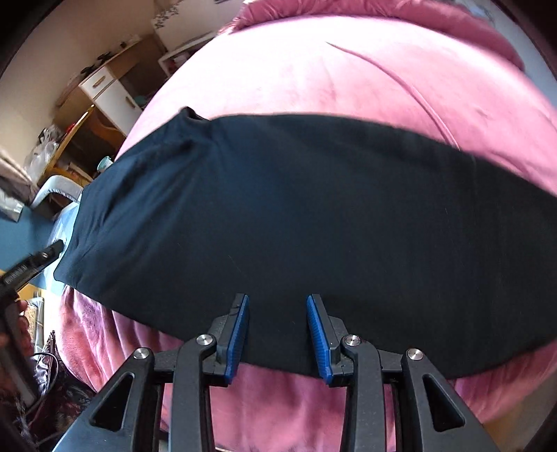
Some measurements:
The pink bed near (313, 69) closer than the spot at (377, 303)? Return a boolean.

False

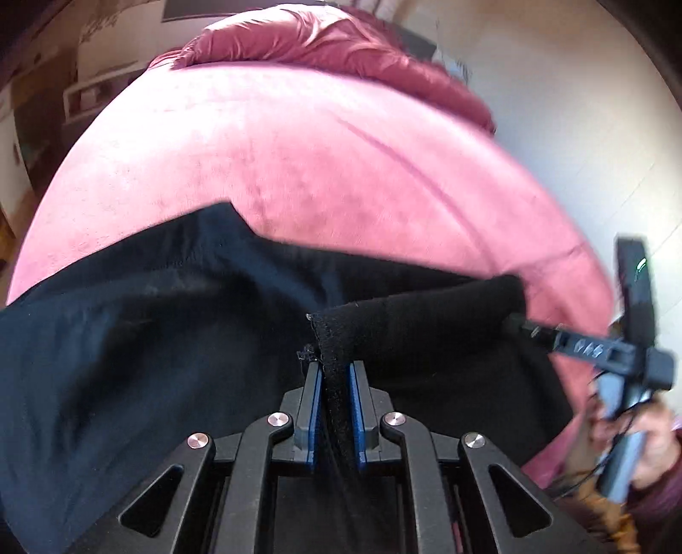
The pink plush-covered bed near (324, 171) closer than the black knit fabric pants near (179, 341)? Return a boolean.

False

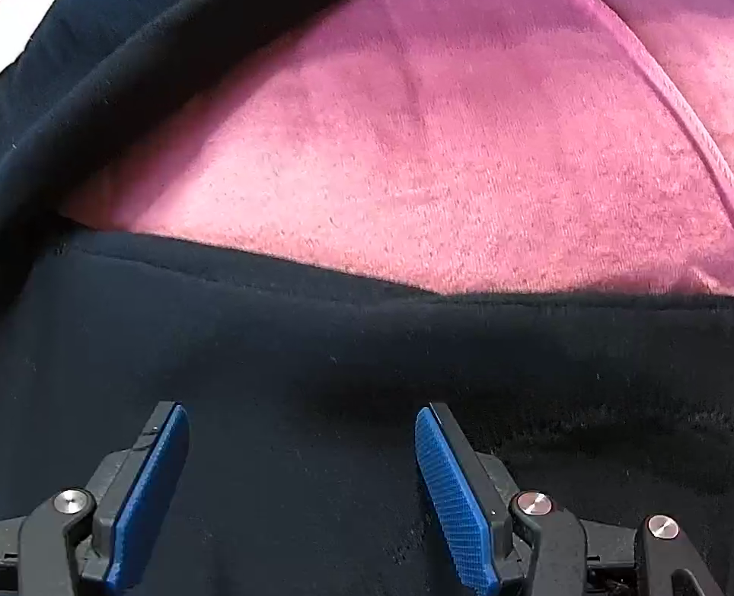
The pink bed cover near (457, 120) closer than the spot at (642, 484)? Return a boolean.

False

